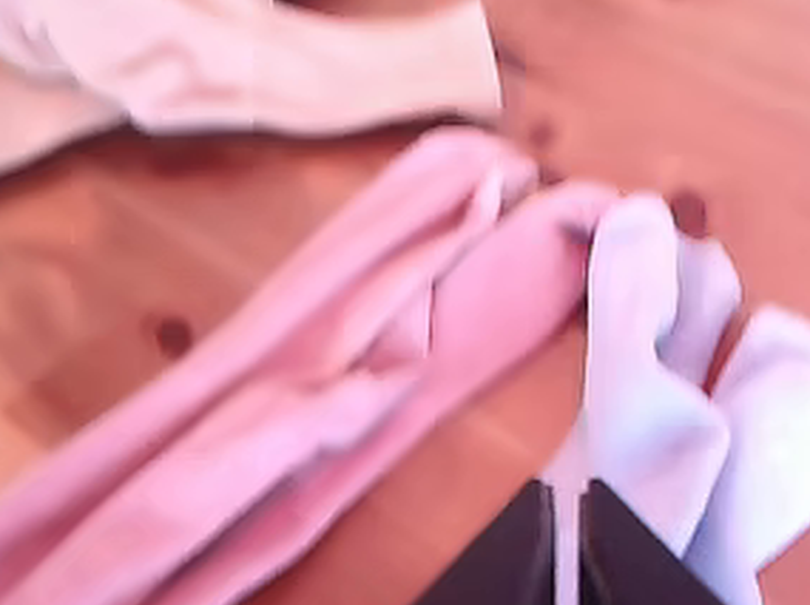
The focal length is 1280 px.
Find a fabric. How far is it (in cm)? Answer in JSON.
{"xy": [61, 597], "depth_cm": 33.4}
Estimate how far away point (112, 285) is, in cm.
44.3
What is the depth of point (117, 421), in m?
0.373
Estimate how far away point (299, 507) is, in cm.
37.3
